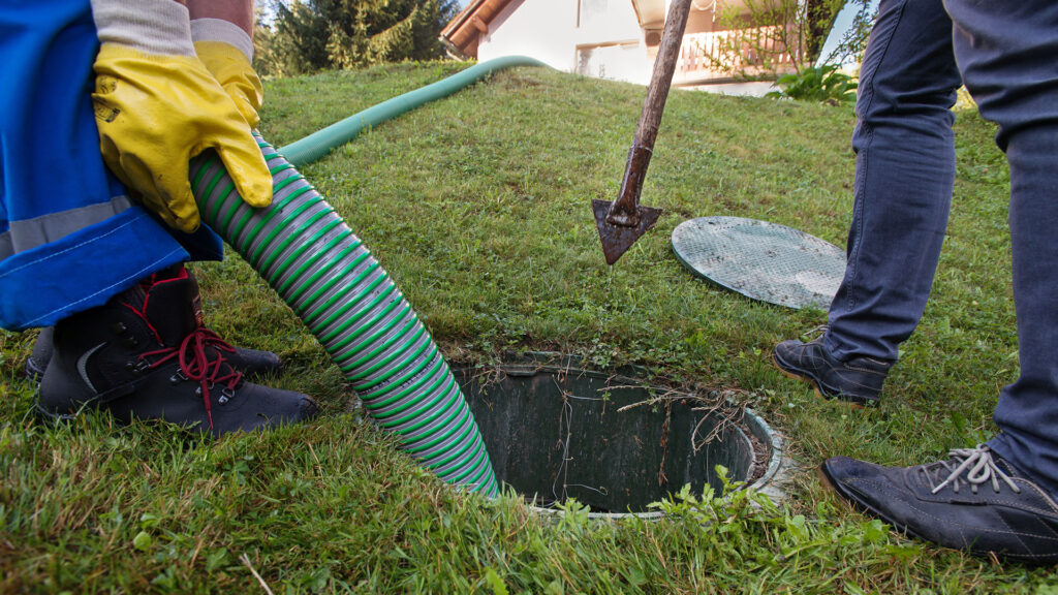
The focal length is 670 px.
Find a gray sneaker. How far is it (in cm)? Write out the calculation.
Position in the image: (832, 371)
Opposite edges: (775, 350), (880, 387)
Apparent size = √((880 − 775)² + (387 − 350)²) = 111 px
True size ≈ 17.7 cm
Depth = focal length × true size / apparent size = 670 × 17.7 / 111 = 106.8 cm
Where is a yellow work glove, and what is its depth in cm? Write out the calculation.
Position in the image: (229, 64)
Opposite edges: (206, 18), (259, 121)
Apparent size = √((259 − 206)² + (121 − 18)²) = 116 px
True size ≈ 16.1 cm
Depth = focal length × true size / apparent size = 670 × 16.1 / 116 = 93.0 cm
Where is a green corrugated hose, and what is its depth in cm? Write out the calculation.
Position in the image: (355, 292)
Opposite edges: (257, 136), (489, 496)
Apparent size = √((489 − 257)² + (496 − 136)²) = 428 px
True size ≈ 52.9 cm
Depth = focal length × true size / apparent size = 670 × 52.9 / 428 = 82.8 cm
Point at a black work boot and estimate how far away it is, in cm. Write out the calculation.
Position in the image: (158, 366)
Opposite edges: (54, 340), (314, 406)
Apparent size = √((314 − 54)² + (406 − 340)²) = 268 px
True size ≈ 32.9 cm
Depth = focal length × true size / apparent size = 670 × 32.9 / 268 = 82.2 cm
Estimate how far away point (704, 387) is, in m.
1.141
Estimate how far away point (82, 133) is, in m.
0.738
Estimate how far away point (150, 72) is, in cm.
72.6
